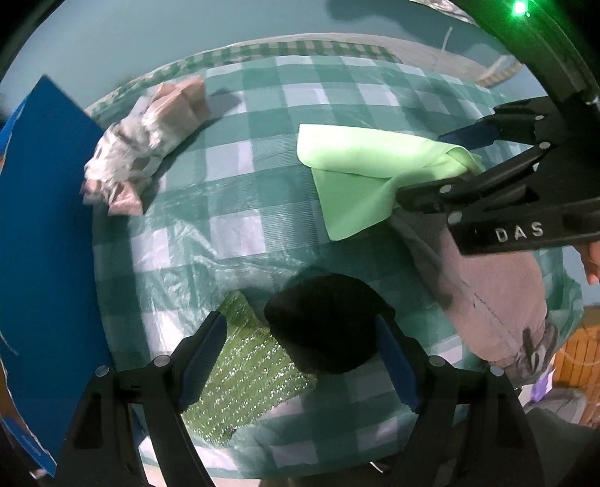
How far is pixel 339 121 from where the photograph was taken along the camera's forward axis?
0.530 feet

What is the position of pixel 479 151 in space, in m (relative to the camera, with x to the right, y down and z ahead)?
(0.194, -0.108, 0.171)

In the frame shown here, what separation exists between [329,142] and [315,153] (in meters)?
0.01

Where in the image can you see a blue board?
[41,239]

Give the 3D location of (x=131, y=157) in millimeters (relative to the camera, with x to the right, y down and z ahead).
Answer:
(-109, -61, 111)

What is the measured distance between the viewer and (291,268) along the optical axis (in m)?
0.15

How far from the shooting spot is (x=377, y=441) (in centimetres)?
13.6

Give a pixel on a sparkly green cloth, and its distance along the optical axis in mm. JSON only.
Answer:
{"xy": [243, 378], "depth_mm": 126}

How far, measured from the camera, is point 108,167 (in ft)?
0.34

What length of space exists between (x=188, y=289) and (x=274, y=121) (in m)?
0.14

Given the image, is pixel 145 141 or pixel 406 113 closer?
pixel 145 141

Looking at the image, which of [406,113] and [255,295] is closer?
[255,295]

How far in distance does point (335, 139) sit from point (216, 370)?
6.55 inches

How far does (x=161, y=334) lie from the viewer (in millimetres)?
136

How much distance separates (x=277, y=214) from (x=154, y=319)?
11.6 cm

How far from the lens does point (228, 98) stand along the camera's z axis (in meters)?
0.16

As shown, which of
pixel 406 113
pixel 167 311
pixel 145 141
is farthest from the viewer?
pixel 406 113

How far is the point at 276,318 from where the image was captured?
128 millimetres

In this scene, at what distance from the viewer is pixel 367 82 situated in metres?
0.17
